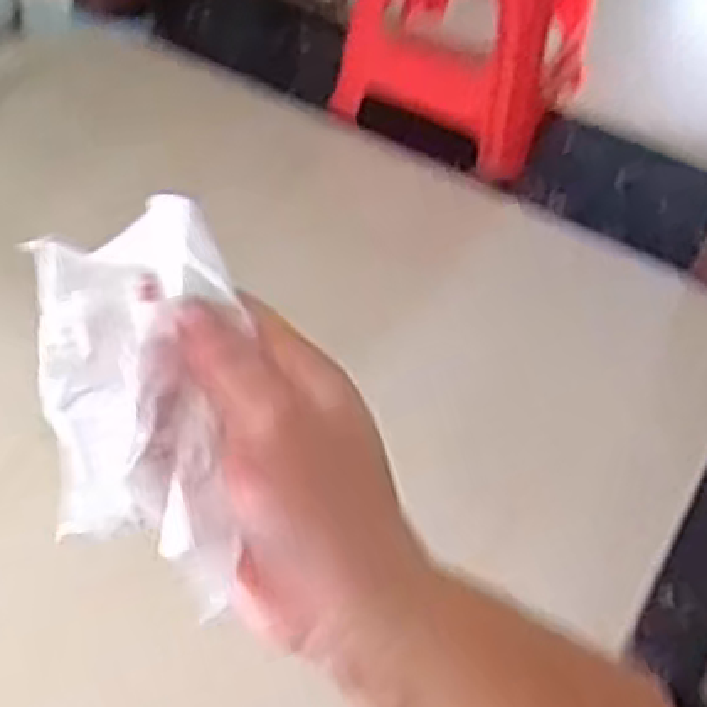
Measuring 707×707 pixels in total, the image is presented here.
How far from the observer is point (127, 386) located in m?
0.347

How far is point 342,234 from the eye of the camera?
88.37 inches

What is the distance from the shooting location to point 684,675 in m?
1.521

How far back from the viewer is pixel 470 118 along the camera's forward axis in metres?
2.045

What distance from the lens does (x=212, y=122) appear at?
2.281 metres

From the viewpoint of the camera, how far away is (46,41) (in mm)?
2289

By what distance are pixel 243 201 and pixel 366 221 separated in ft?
0.839

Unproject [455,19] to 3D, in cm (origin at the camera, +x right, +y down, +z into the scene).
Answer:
(20.9, -68.6, 238.9)

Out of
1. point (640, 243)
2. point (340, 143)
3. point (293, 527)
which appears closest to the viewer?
point (293, 527)

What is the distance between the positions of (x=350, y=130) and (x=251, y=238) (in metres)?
0.292

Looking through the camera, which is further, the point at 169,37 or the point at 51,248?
the point at 169,37

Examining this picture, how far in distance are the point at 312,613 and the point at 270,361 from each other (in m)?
0.077

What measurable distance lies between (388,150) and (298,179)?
198 millimetres

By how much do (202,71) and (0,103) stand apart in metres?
0.407

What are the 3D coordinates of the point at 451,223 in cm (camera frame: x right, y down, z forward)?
(17.9, -24.0, 215.4)

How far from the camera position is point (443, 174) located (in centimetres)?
213.4

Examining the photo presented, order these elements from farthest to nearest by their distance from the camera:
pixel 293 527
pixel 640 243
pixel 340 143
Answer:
pixel 340 143, pixel 640 243, pixel 293 527

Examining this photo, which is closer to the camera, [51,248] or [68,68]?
[51,248]

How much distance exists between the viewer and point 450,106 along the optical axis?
207.5cm

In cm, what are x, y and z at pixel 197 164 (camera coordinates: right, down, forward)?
(-30.6, -37.3, 228.8)

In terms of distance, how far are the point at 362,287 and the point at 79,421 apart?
1.934m

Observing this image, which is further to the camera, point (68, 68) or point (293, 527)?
point (68, 68)

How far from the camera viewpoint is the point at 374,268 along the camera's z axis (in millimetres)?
2230
